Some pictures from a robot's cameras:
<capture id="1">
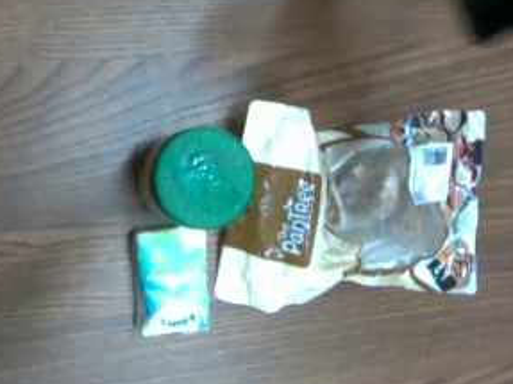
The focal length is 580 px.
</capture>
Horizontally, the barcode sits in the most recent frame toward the right.
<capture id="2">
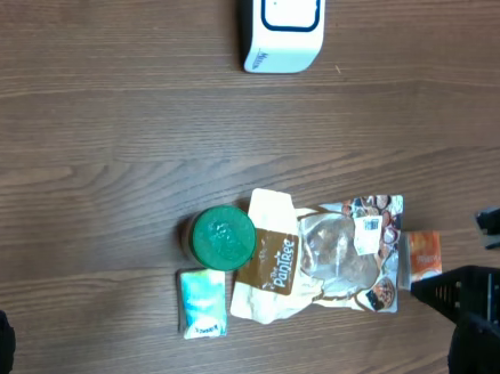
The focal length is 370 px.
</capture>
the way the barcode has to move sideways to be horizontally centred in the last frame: left.
